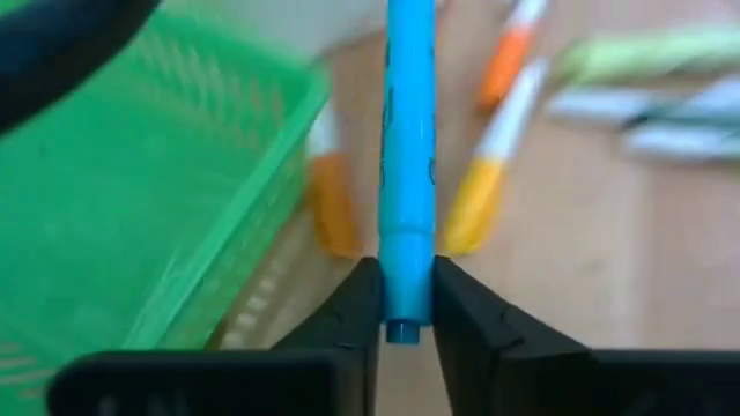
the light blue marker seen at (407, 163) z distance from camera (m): 0.101
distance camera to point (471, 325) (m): 0.070
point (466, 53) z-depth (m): 0.166
